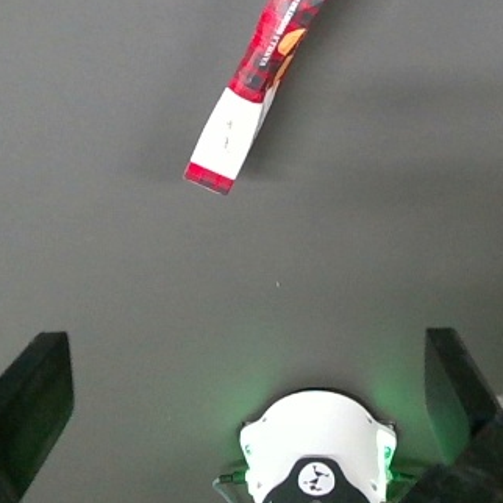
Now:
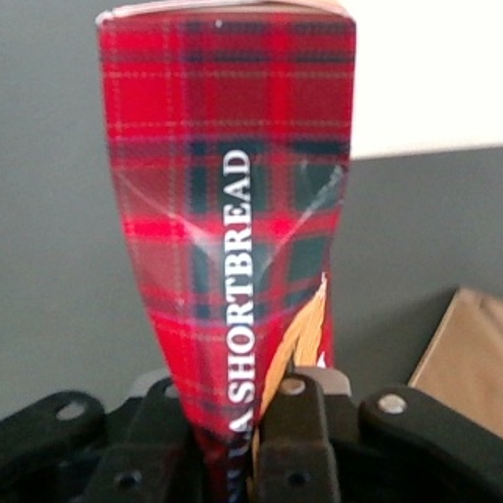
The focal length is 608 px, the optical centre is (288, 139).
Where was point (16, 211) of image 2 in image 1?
[355, 51]
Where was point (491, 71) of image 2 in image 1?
out of view
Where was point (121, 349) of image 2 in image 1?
[436, 176]
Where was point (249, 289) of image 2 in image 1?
moved
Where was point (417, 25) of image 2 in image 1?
out of view
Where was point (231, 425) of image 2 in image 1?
moved
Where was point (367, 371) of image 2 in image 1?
out of view
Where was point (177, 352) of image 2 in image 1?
moved
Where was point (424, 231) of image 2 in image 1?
out of view
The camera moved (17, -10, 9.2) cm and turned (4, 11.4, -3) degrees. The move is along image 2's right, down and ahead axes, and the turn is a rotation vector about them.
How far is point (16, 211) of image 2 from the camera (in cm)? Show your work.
Same point in image 1: (355, 51)
Lens distortion: small
Corrected for the turn = (355, 51) rotated by (-4, -11.4, 3) degrees = (237, 95)
Parallax in x = 237 - 16 = 221 px
Pixels from centre = 237 - 288 = -51 px
Depth = (focal length × move right - pixels from centre × move ahead) / parallax = (608 × 17 - (-51) × 9.2) / 221 = (10336 - (-469.2)) / 221 = 10805.2 / 221 = 48.9 cm
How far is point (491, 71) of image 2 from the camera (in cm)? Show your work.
Same point in image 1: out of view, so can't triangulate
Depth by eye ≈ 49.9 cm
